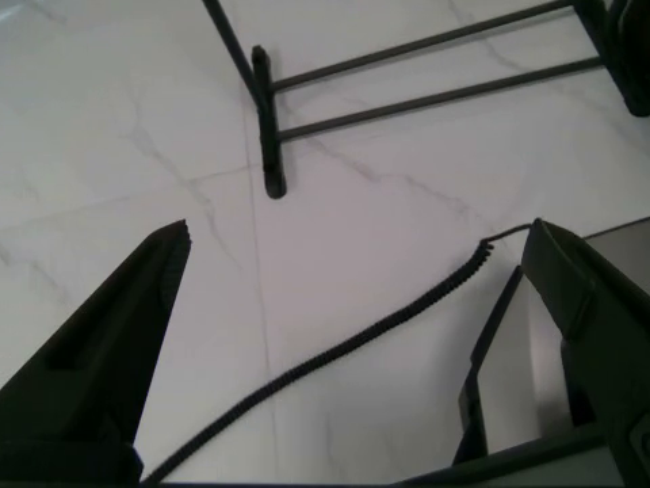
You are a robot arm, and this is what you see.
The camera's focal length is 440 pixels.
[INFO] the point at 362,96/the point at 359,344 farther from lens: the point at 362,96
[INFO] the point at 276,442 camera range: 697 millimetres
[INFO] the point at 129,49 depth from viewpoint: 1152 millimetres
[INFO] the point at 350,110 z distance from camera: 947 millimetres
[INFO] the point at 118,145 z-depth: 1021 millimetres
